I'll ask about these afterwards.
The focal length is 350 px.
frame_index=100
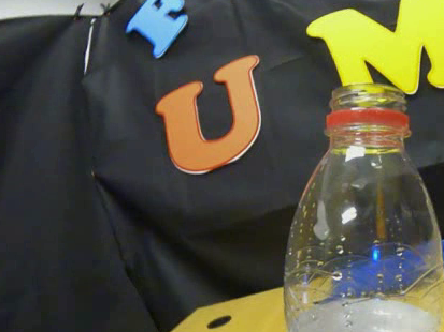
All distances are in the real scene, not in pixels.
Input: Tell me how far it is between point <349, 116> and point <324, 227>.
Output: 0.043 metres
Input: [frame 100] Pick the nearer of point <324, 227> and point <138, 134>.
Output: Point <324, 227>
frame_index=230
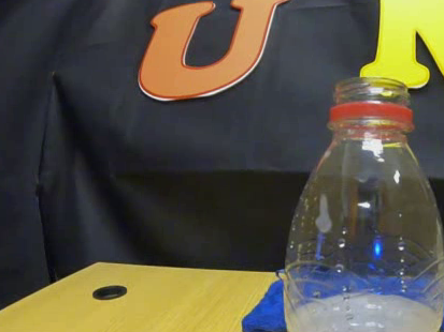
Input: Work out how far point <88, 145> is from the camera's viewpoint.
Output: 0.683 metres
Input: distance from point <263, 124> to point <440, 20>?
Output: 0.345 metres
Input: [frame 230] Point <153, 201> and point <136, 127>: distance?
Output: 0.163 metres
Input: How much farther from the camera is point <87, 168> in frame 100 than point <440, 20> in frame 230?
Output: 0.502 metres
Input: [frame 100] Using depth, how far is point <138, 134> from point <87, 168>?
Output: 0.182 metres
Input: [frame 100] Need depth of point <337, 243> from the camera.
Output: 0.095 metres
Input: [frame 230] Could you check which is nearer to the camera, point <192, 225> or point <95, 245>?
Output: Point <192, 225>
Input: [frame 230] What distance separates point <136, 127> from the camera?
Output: 0.639 metres
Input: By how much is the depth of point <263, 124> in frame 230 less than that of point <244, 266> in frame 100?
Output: 0.210 metres
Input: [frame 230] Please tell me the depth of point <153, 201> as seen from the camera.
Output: 0.605 metres
